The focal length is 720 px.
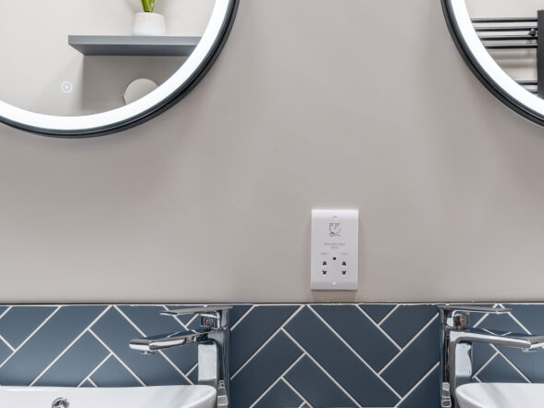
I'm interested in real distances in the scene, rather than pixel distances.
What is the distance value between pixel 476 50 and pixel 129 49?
60 cm

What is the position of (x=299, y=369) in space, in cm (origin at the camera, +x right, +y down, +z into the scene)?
(5, 29, 123)

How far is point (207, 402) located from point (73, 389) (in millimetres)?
317

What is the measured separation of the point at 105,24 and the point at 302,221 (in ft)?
1.59

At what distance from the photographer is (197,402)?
3.24 ft

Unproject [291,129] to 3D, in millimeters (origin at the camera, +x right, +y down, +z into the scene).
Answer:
(38, -127, 1272)

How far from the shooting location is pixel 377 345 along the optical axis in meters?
1.23

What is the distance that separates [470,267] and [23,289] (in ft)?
2.57

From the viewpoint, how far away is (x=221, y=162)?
4.20 ft

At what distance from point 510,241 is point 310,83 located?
45cm

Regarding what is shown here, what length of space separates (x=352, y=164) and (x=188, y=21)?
0.38 m

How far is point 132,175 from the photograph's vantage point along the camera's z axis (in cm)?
129

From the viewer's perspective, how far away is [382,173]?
1.26 meters

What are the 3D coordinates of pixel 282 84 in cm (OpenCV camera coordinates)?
(2, -21, 128)

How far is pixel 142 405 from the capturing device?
1.20 m

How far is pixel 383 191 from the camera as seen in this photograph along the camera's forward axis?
1255 millimetres

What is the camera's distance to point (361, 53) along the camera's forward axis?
1.27m

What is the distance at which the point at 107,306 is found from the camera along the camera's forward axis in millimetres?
1263
